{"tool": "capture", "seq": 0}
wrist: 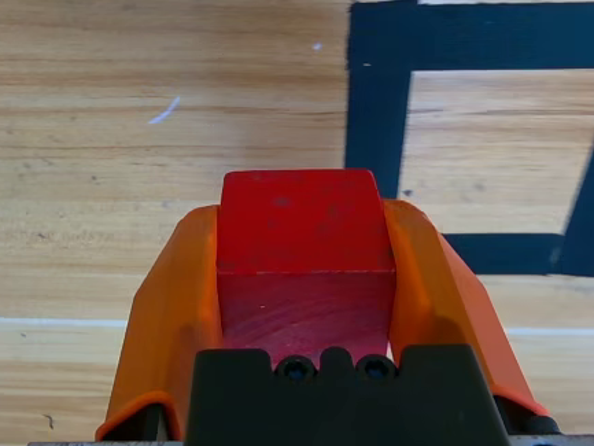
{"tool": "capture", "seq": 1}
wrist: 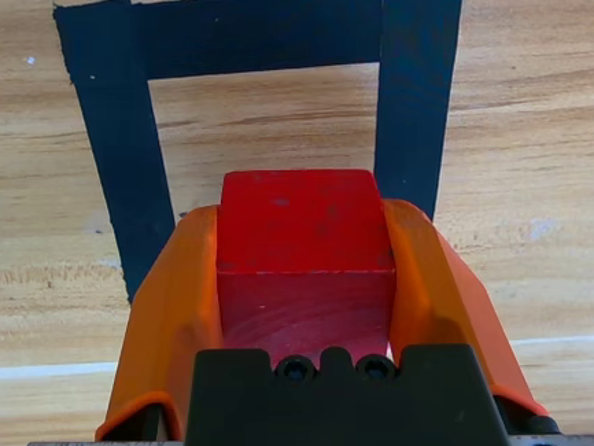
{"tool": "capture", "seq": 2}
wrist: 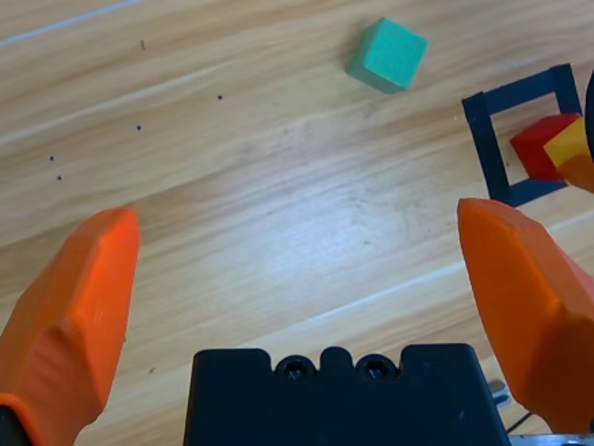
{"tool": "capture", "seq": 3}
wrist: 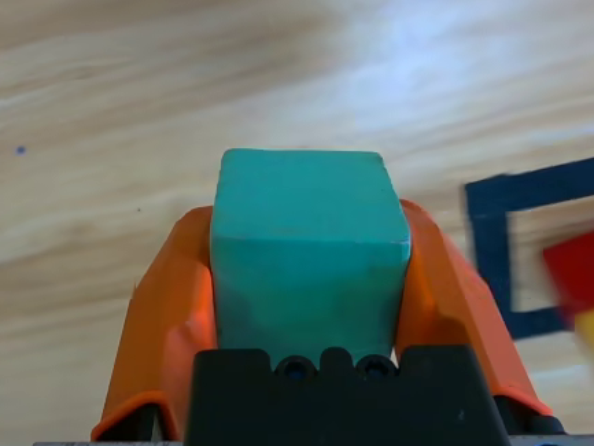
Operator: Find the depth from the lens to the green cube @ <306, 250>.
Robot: Its depth is about 11.0 centimetres.
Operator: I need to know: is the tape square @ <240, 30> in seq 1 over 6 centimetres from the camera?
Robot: Yes.
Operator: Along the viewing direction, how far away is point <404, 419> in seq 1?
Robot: That's 7.2 centimetres.
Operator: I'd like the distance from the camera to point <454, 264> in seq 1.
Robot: Depth: 11.2 centimetres.
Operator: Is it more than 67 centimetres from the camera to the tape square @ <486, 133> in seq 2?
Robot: No.
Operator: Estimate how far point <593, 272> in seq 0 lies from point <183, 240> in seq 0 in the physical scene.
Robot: About 16.8 centimetres apart.
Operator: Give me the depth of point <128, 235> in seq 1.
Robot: It's about 17.0 centimetres away.
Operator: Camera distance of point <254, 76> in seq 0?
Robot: Around 16.8 centimetres.
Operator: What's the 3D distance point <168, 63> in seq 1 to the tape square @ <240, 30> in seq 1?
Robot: Looks like 2.1 centimetres.
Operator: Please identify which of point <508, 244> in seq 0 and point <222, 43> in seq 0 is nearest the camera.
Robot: It looks like point <222, 43> in seq 0 is nearer.
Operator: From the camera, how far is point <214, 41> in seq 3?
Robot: The depth is 20.9 centimetres.
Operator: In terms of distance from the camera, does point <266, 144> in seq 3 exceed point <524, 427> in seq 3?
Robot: Yes.
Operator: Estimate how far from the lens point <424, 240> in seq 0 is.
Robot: Its depth is about 11.8 centimetres.
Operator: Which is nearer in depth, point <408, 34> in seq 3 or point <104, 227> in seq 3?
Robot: Point <408, 34> in seq 3 is closer.
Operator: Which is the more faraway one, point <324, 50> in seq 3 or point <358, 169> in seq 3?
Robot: It's point <324, 50> in seq 3.
